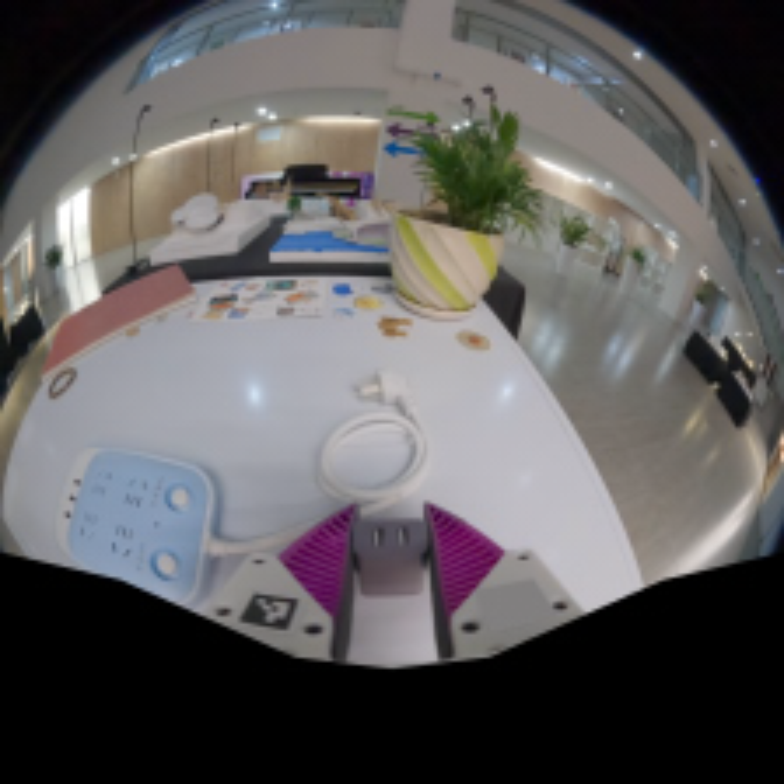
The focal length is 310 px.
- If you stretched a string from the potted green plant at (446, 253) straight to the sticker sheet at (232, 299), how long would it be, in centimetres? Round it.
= 35
